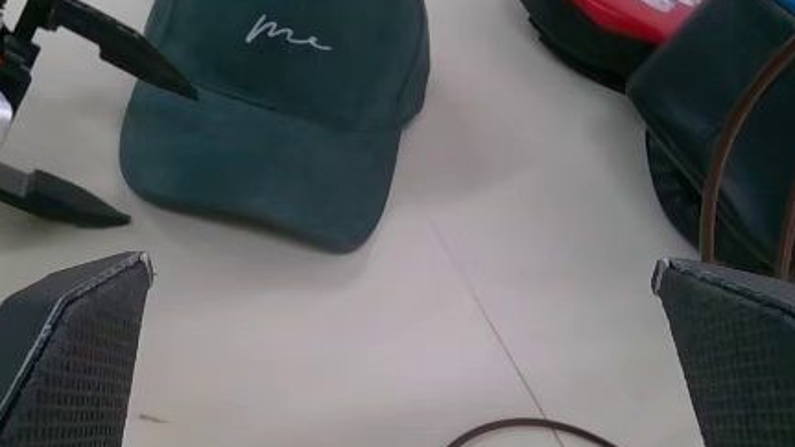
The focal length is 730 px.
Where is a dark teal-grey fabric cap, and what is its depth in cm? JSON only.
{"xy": [290, 10], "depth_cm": 41.1}
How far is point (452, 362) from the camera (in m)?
0.381
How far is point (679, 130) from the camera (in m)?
0.467
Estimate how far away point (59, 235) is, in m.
0.358
